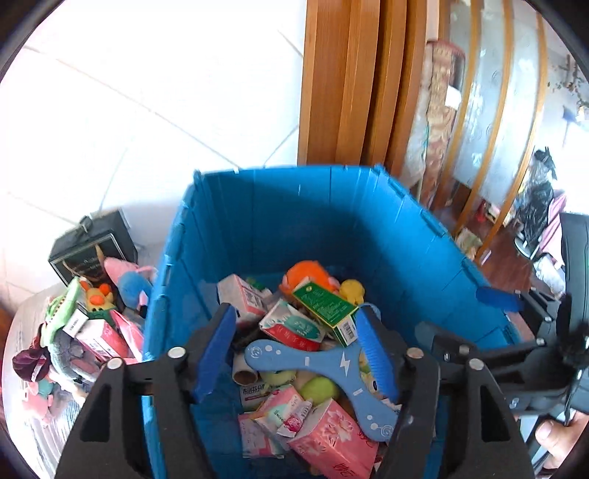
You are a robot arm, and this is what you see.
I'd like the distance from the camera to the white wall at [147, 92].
39.4 centimetres
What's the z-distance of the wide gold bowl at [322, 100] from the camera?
not found
